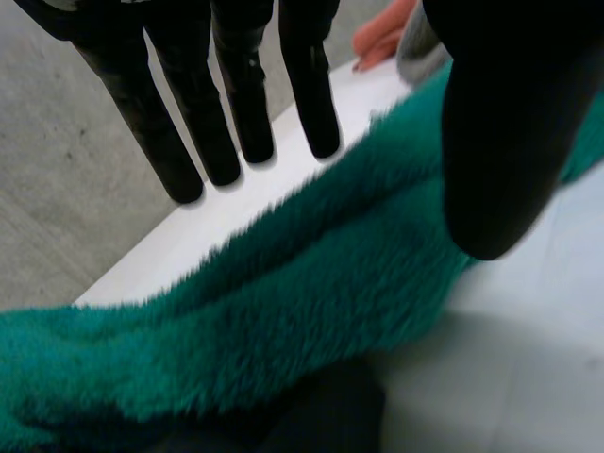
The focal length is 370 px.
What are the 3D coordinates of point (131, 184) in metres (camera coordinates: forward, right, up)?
(0.562, -0.261, 0.069)

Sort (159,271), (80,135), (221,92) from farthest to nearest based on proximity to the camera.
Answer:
(221,92), (80,135), (159,271)

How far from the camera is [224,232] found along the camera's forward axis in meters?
0.412

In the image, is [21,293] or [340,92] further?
[340,92]

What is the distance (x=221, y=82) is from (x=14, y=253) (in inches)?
16.62

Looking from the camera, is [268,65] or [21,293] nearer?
[21,293]

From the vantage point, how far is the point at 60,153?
502 millimetres

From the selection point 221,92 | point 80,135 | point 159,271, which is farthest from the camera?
point 221,92

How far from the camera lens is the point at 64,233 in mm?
501

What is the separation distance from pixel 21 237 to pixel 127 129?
208 mm

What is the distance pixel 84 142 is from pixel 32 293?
8.48 inches

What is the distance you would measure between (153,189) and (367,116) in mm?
360

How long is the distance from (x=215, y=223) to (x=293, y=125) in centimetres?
25.0

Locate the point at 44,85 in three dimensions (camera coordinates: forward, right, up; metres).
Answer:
(0.493, -0.347, 0.194)

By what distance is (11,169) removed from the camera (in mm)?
466

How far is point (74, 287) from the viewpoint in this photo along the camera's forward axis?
1.659 ft

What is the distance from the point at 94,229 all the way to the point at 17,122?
6.47 inches

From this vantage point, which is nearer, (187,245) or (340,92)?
(187,245)

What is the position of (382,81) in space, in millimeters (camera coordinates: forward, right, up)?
(482, 104, 194)

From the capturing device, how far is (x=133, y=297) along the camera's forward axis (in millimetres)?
405

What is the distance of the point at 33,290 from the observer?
47.6 centimetres

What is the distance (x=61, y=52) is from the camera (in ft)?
1.663

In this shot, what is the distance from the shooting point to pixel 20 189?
0.471m
